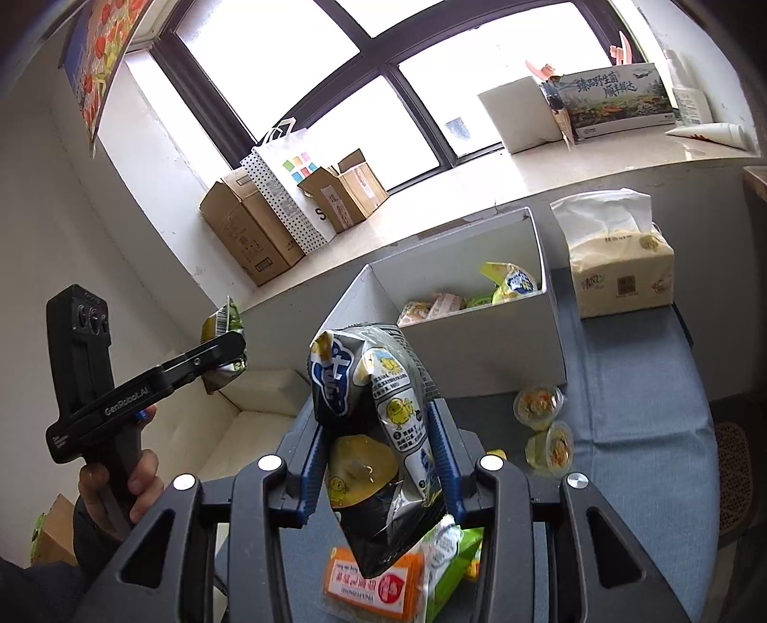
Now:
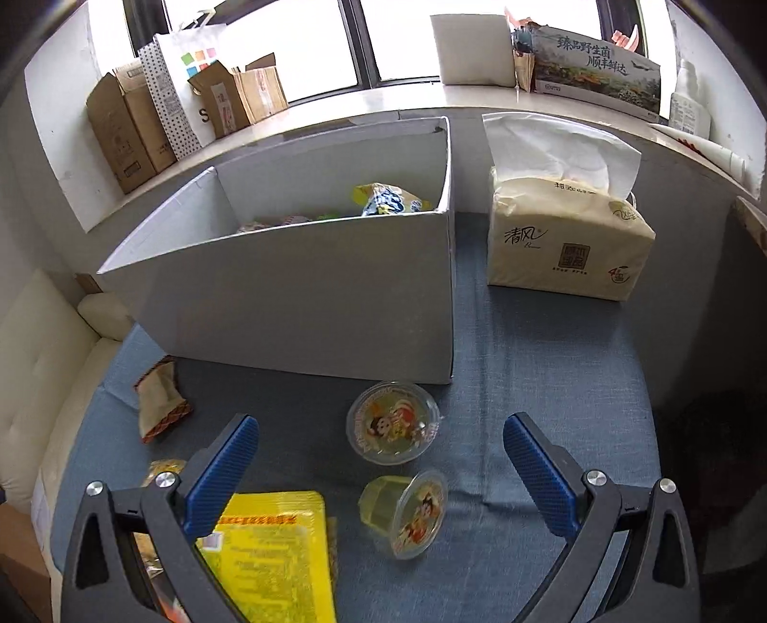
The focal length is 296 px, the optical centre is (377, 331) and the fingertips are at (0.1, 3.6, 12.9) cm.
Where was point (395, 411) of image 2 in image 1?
[539, 397]
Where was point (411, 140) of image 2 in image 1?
[509, 228]
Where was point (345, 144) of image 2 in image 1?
[467, 239]
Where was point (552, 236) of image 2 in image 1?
[609, 277]
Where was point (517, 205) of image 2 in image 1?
[584, 264]
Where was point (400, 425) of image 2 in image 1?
[543, 403]
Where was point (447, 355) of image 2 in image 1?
[561, 368]
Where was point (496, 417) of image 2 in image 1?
[596, 395]
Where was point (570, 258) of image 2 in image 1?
[624, 287]
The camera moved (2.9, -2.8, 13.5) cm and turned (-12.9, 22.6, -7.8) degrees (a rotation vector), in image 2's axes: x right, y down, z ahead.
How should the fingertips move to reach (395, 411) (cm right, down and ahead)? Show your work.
Match in image 1: (539, 397)
Lens distortion: too large to triangulate
Estimated depth: about 15.0 cm
Right of the camera = (x - centre x) * depth / focal length = (395 - 377) * 15.0 / 296 = 0.9 cm
Down from the camera = (y - centre y) * depth / focal length = (411 - 331) * 15.0 / 296 = 4.1 cm
Offset = (right, down, depth) - fingertips = (0.9, 4.1, 15.0) - (0.1, 3.6, 12.9) = (0.8, 0.5, 2.1) cm
Would the fingertips close on that exact spot? no
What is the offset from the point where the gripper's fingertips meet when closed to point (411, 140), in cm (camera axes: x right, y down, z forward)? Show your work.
Match in image 1: (509, 228)
Lens distortion: too large to triangulate
Estimated depth: about 24.0 cm
Right of the camera: about 3.2 cm
Down from the camera: about -18.4 cm
Offset = (right, down, depth) - fingertips = (3.2, -18.4, 24.0) - (0.1, 3.6, 12.9) = (3.1, -22.0, 11.1) cm
Would the fingertips close on that exact spot? no
